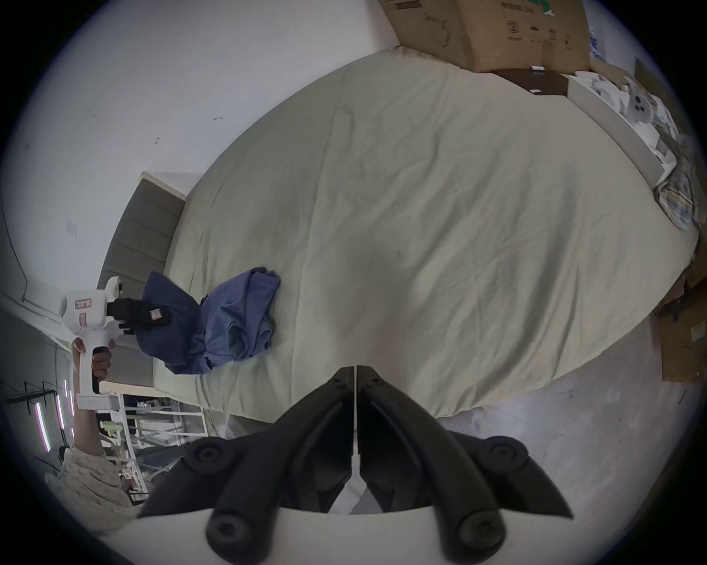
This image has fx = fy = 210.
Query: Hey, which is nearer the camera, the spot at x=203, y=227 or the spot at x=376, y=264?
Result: spot at x=376, y=264
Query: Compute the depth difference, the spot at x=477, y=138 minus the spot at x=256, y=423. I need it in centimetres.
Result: -5.1
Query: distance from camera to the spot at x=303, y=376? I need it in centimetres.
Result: 25.0
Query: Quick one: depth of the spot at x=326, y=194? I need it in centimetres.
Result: 32.5
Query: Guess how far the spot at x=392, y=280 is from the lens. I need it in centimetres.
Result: 23.6
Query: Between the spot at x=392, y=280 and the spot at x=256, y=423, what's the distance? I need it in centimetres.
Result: 33.0
